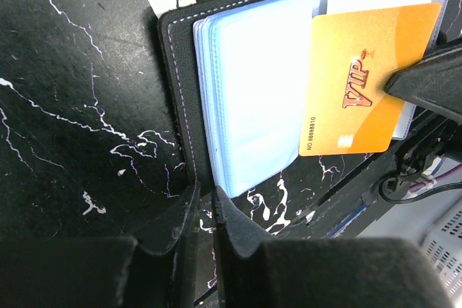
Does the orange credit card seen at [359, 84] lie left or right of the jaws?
right

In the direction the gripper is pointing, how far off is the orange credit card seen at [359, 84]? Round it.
0.04 m

